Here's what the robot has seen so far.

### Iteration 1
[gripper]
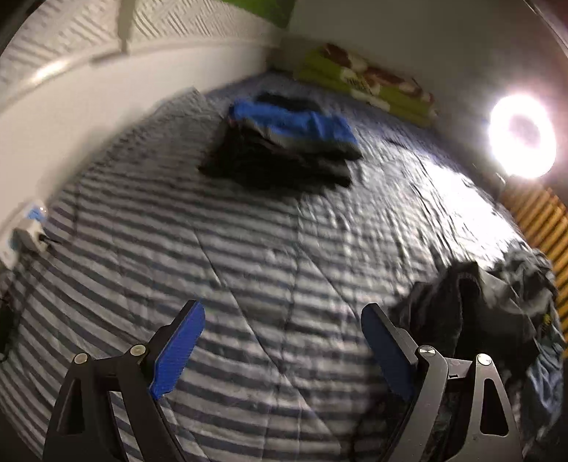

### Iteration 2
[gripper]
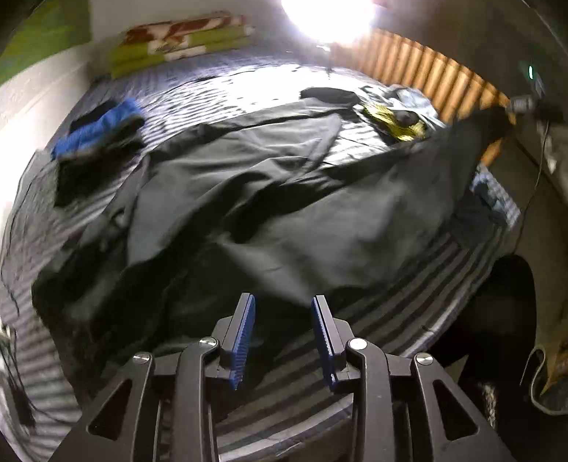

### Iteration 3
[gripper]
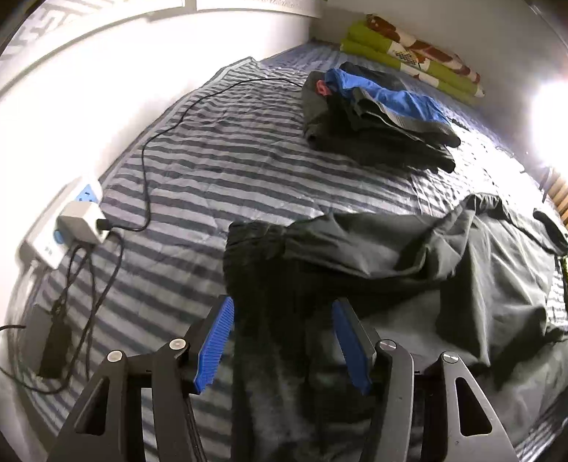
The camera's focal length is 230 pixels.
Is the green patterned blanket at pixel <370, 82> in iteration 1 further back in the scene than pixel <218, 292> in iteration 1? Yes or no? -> Yes
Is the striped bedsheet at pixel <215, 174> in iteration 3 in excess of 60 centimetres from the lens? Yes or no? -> No
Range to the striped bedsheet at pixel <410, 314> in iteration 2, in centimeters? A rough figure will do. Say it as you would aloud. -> Twenty-five centimetres
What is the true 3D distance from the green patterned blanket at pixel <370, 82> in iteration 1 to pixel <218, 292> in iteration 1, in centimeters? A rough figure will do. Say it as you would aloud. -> One hundred thirty-seven centimetres
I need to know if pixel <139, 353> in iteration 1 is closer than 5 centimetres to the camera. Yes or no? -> No
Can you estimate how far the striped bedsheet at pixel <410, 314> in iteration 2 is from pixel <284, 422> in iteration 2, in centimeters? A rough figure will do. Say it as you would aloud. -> Twenty centimetres
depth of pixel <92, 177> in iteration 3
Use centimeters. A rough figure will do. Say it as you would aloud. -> Twenty-two centimetres
